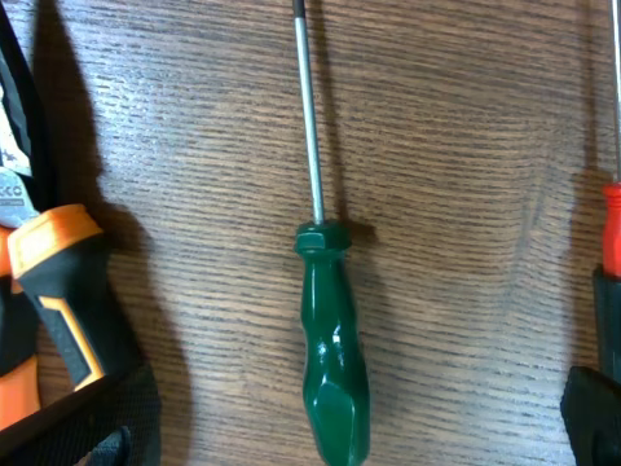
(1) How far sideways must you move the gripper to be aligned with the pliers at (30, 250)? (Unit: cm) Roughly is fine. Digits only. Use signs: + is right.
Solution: -9
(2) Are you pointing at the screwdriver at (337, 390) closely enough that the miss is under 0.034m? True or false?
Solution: True.
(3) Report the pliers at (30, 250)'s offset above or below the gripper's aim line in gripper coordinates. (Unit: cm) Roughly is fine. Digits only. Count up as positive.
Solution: 2
